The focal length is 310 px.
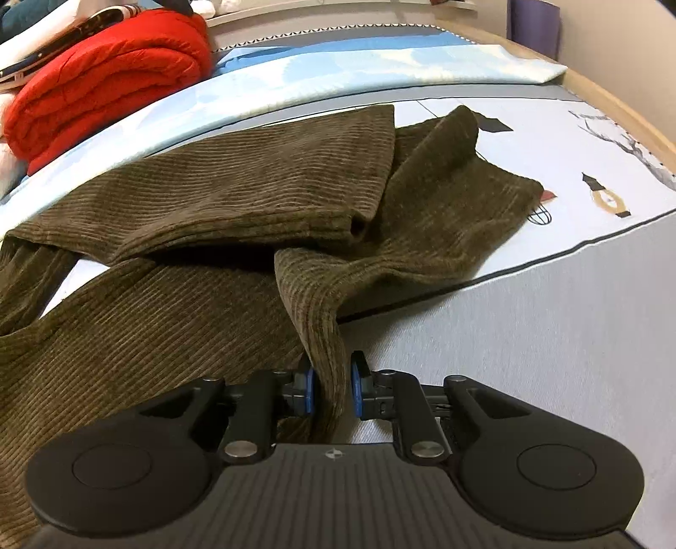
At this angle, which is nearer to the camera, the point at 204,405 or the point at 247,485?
the point at 247,485

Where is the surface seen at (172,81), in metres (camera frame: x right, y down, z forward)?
(-0.360, -0.445, 0.512)

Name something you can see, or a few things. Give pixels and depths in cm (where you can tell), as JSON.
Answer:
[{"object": "rumpled brown pants", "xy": [236, 203]}, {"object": "bed", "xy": [549, 316], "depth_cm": 18.3}]

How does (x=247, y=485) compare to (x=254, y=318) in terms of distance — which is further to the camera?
(x=254, y=318)

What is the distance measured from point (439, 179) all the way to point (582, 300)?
0.484ft

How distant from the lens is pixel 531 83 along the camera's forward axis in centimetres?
47.4

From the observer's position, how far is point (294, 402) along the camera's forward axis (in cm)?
9.1

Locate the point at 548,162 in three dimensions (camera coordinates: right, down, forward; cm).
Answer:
(24.9, -14.6, 29.4)

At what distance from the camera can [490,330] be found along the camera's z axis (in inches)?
7.22

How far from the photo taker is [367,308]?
0.196 metres

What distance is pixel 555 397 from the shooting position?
0.493ft

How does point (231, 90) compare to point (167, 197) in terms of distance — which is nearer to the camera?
point (167, 197)

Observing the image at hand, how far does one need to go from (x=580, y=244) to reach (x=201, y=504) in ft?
1.004

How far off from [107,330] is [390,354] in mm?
173

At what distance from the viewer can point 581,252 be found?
213 mm

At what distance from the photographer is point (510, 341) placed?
17.7 centimetres

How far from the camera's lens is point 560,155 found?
30.6cm

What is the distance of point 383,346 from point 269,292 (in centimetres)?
7.3
